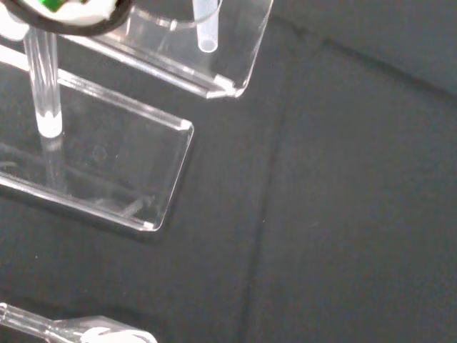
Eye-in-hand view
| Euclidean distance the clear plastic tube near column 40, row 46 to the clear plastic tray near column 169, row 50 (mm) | 101 |
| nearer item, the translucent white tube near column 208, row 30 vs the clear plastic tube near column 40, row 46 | translucent white tube |
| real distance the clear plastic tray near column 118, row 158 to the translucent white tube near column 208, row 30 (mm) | 190 |
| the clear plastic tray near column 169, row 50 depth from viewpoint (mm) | 171 |
